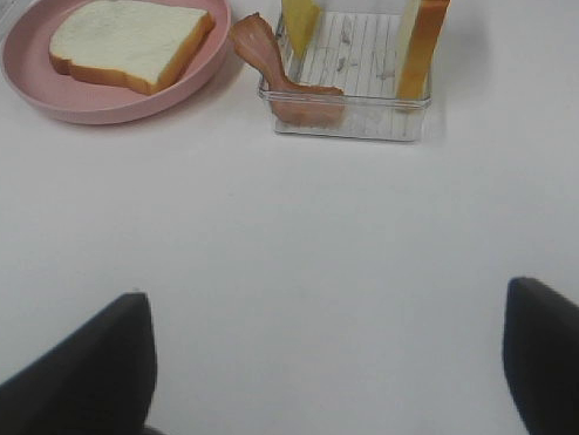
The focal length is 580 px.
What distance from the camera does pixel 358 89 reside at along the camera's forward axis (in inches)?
19.79

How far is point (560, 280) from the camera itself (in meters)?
0.38

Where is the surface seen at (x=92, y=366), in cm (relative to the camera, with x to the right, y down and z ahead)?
(-3.2, 2.4, 10.2)

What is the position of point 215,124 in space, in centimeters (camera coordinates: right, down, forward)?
(-6.3, -7.8, 49.2)

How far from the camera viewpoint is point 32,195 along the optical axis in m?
0.46

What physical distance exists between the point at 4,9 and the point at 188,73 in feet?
0.77

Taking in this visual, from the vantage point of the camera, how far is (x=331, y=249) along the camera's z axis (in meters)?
0.41

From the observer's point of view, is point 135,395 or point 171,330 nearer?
point 135,395

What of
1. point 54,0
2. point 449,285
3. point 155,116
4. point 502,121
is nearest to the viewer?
point 449,285

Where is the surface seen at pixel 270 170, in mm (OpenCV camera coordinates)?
(-15, -37, 457)

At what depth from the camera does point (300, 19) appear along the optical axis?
52.6cm

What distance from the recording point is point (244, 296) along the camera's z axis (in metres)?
0.40

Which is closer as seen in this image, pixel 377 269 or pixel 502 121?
pixel 377 269

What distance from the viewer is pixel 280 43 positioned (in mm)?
496

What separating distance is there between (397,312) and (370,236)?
0.197 ft

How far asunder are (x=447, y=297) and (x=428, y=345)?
0.04 meters

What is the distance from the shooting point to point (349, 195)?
1.430 feet

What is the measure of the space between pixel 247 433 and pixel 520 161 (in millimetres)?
276

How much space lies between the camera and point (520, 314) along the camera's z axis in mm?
121

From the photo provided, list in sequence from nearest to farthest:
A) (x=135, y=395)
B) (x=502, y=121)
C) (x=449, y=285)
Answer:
(x=135, y=395), (x=449, y=285), (x=502, y=121)

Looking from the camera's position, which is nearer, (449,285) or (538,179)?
(449,285)

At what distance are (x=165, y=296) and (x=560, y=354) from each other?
12.80 inches

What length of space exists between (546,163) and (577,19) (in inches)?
7.48
